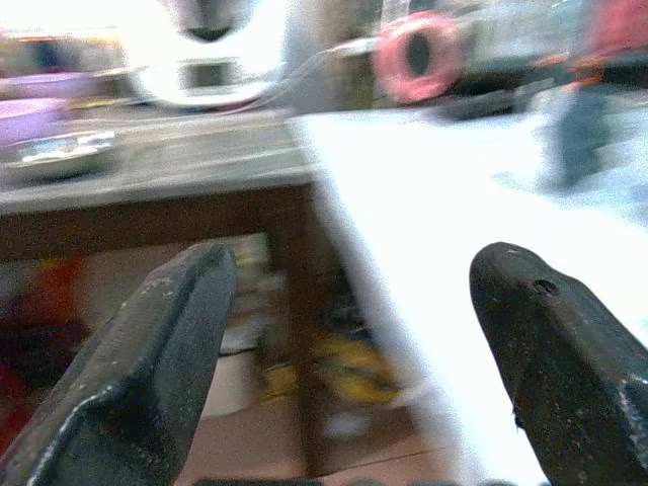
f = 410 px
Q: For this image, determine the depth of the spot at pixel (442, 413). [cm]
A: Looks like 22.2 cm.
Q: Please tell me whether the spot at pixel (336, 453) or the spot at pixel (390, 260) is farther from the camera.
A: The spot at pixel (336, 453) is more distant.
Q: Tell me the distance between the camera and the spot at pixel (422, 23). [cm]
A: Around 74.0 cm.
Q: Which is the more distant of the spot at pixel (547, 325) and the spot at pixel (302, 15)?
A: The spot at pixel (302, 15) is the more distant one.
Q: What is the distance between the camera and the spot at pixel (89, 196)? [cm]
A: Roughly 45.3 cm.
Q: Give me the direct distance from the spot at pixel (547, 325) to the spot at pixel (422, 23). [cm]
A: Straight line: 79.5 cm.
